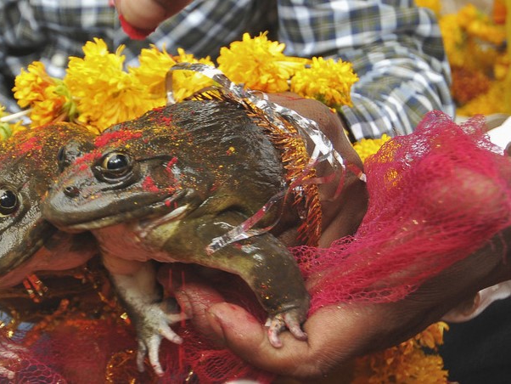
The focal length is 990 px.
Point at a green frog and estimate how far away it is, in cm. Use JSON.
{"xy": [182, 211], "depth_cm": 41.7}
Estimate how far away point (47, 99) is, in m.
0.52
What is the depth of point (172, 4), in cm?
44.7
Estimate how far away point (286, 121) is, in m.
0.45
